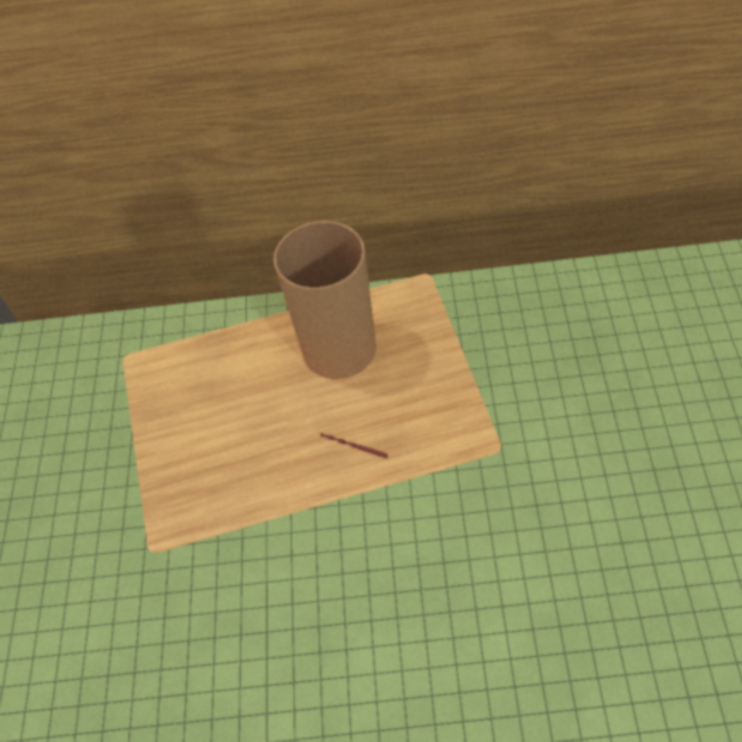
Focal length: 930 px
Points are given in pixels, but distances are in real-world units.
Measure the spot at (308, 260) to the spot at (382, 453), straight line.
17.9 cm
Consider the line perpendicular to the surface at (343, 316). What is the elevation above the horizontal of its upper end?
1°
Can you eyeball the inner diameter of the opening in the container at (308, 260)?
7.1 cm
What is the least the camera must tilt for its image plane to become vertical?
55°
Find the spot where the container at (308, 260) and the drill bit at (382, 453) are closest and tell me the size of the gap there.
5.8 cm
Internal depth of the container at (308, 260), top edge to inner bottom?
12.4 cm
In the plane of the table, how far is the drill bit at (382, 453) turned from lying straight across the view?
24°
